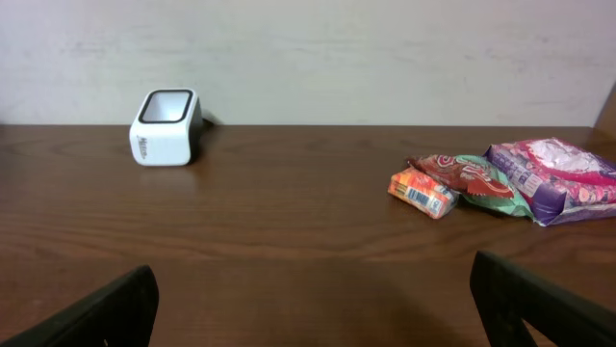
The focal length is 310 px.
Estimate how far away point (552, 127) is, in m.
0.618
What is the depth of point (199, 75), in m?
0.579
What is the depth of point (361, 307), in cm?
27.6
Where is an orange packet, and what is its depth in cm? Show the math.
Position in the image: (422, 191)
Endpoints: (392, 175), (451, 208)
Apparent size = √((451 − 392)² + (208 − 175)²) = 68 px
Actual size ≈ 7.9 cm
Depth = focal length × actual size / apparent size = 310 × 7.9 / 68 = 36.0 cm
